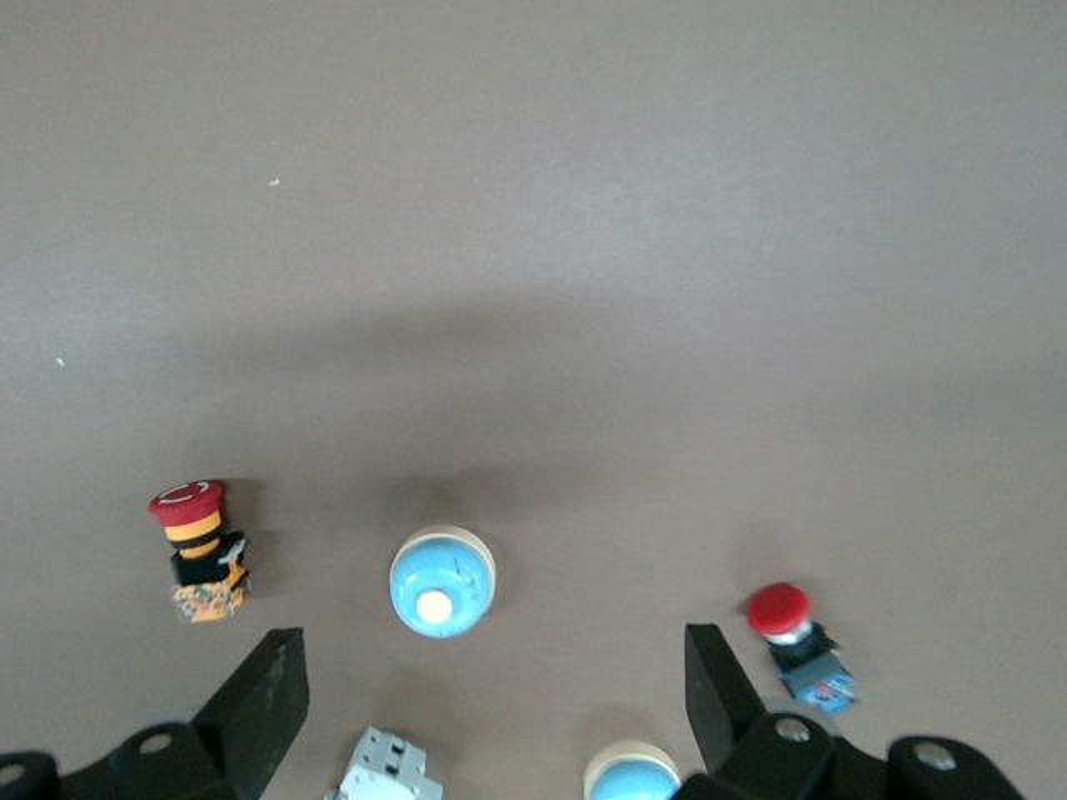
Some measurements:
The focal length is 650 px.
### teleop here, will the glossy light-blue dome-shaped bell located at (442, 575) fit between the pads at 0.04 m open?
no

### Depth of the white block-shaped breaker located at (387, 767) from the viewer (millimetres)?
Close to 403 mm.

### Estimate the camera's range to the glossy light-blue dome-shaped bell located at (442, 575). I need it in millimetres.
365 mm from the camera.

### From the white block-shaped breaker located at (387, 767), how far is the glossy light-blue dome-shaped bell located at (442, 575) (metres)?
About 0.143 m apart.

